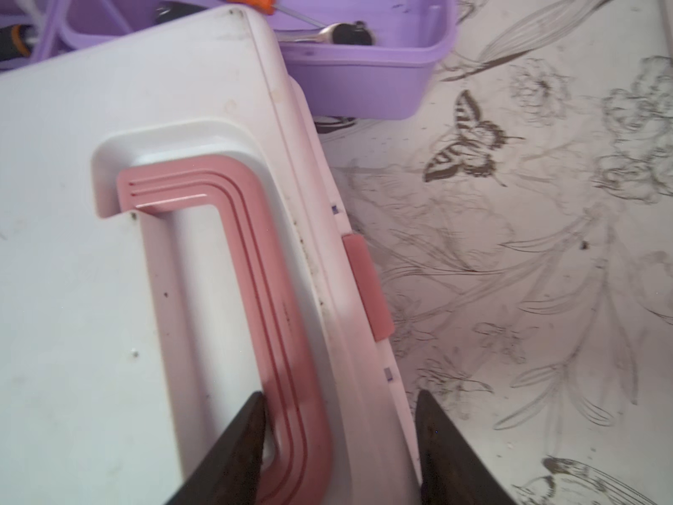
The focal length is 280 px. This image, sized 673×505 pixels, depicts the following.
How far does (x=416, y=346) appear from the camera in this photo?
0.688 ft

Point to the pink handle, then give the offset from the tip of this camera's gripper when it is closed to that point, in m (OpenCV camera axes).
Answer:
[250, 262], offset (-0.032, -0.046, 0.003)

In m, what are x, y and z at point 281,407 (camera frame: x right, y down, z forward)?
(-0.017, 0.045, 0.089)

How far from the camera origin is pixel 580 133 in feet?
0.78

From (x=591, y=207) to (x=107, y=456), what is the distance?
320mm

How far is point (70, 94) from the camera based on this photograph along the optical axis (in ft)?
0.37

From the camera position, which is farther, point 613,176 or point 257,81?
point 613,176

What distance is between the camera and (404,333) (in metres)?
0.21

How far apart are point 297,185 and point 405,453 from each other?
3.55 inches

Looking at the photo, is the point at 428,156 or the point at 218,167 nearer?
the point at 218,167

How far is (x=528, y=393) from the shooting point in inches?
7.89

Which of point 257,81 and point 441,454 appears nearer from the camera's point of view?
point 441,454

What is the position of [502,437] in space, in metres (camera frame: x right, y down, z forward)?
(0.115, 0.119, 0.196)

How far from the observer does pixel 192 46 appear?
116 millimetres

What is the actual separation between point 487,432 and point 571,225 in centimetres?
16.1

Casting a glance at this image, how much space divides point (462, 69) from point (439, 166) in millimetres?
95

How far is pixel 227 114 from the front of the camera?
109mm

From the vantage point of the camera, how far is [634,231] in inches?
8.63
